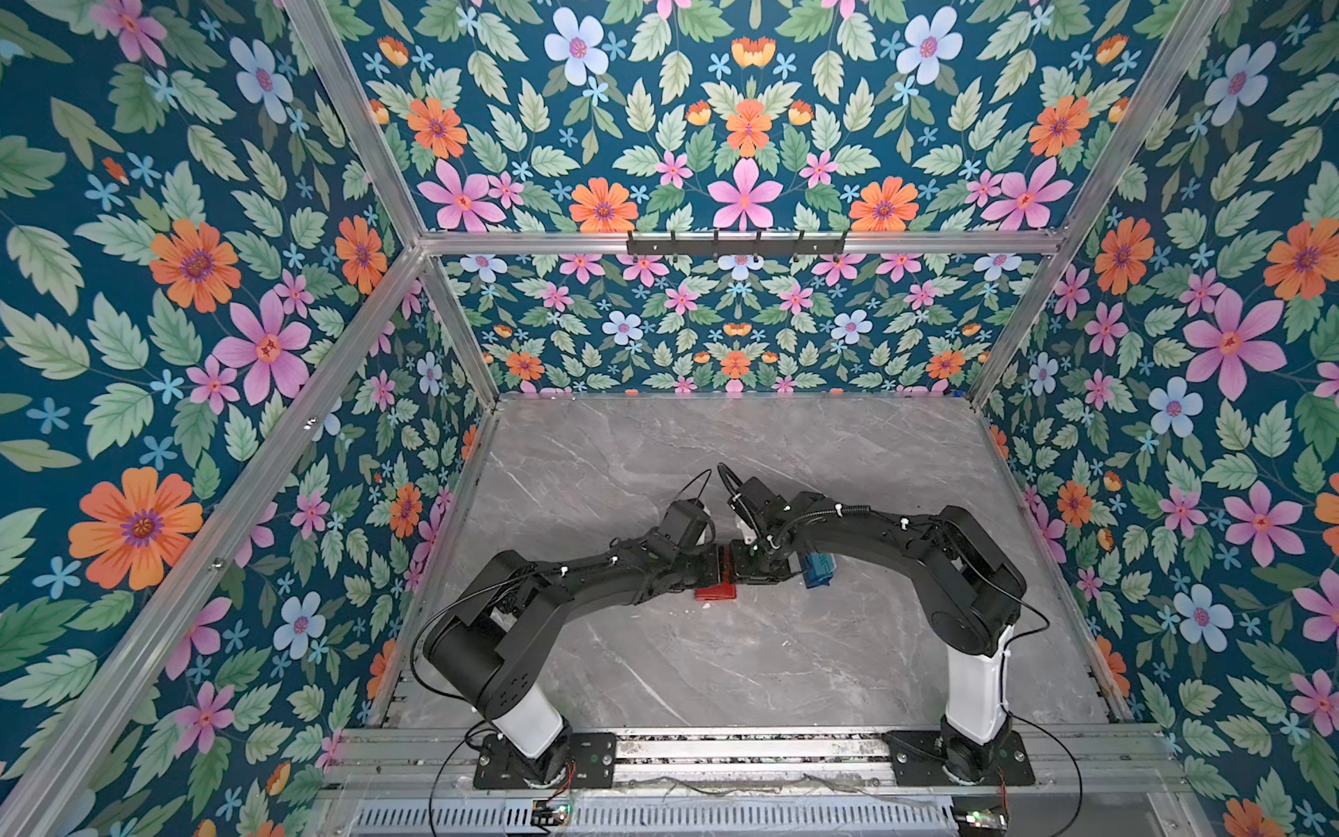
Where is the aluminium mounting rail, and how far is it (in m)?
(667, 762), 0.769 m
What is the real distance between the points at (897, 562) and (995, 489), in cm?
64.2
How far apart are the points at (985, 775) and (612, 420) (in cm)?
92.6
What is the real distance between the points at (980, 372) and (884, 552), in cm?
82.6
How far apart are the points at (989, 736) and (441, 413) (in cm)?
110.9
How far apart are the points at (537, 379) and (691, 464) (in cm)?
44.6
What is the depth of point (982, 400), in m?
1.249
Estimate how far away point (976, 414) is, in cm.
127.0
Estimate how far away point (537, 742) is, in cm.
62.3
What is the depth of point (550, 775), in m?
0.679
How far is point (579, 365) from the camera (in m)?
1.203
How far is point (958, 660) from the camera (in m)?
0.581
